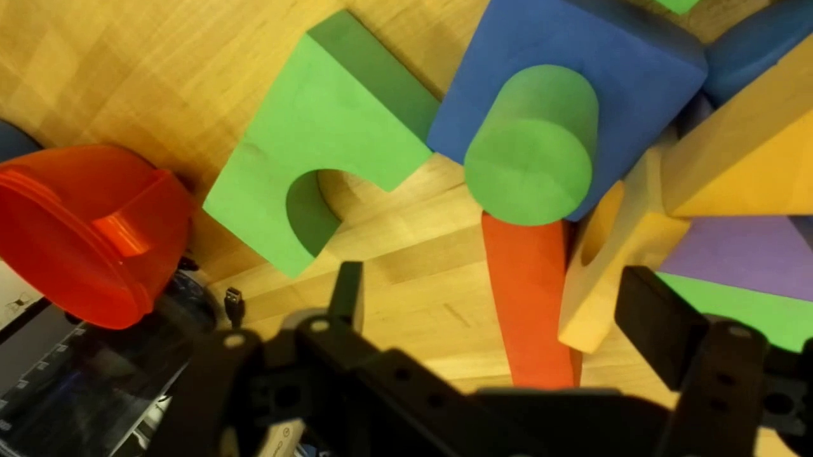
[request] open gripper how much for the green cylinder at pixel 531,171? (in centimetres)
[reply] about 3.6 cm
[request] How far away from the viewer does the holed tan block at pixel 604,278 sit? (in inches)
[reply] about 6.6 in
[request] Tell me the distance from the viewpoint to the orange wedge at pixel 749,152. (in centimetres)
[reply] about 11.9 cm
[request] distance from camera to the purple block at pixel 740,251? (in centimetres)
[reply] about 18.4 cm
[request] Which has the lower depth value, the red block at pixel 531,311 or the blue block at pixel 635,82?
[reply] the blue block
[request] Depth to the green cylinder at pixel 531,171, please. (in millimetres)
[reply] about 140 mm
